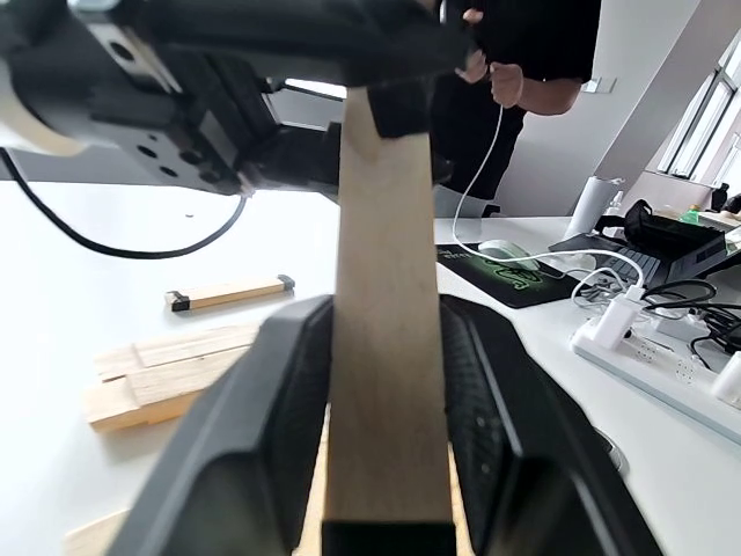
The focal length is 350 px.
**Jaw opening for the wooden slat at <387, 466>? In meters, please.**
0.027 m

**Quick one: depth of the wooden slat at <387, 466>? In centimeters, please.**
7.8 cm

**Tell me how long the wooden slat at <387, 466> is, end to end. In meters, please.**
0.104 m

